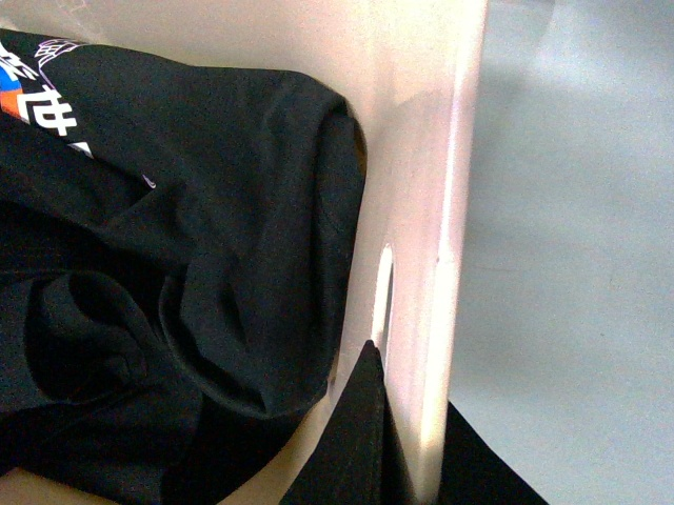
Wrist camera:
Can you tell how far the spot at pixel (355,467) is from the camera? approximately 2.4 in
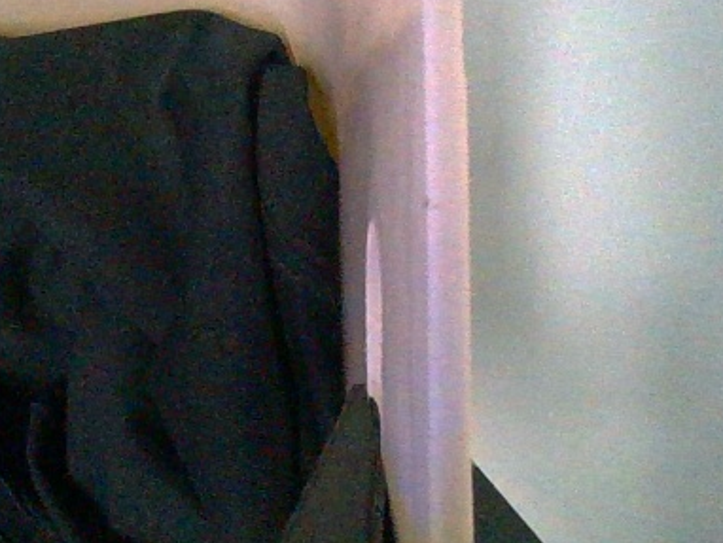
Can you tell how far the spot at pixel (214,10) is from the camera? approximately 7.8 in
